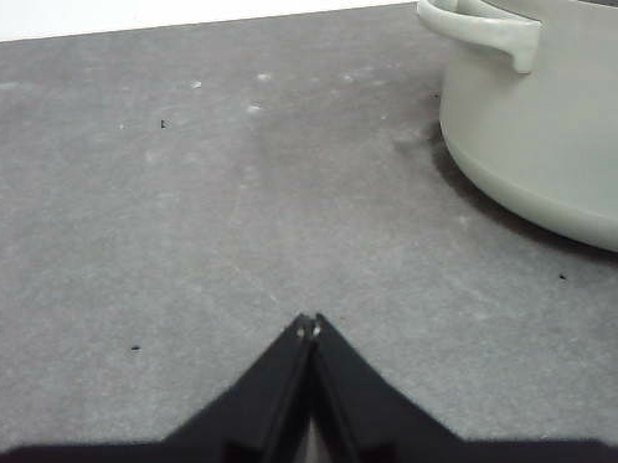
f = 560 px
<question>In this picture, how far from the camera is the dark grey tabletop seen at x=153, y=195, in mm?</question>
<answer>Somewhere near 378 mm.</answer>
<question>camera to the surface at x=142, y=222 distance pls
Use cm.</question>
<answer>The depth is 35.3 cm.</answer>
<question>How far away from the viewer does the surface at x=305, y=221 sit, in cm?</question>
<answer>The surface at x=305, y=221 sits about 34.7 cm away.</answer>
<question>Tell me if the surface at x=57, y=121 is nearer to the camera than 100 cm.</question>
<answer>yes</answer>
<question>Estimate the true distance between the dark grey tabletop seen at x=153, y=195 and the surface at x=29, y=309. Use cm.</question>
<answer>Roughly 11.2 cm.</answer>
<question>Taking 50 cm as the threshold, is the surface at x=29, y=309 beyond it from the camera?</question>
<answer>no</answer>
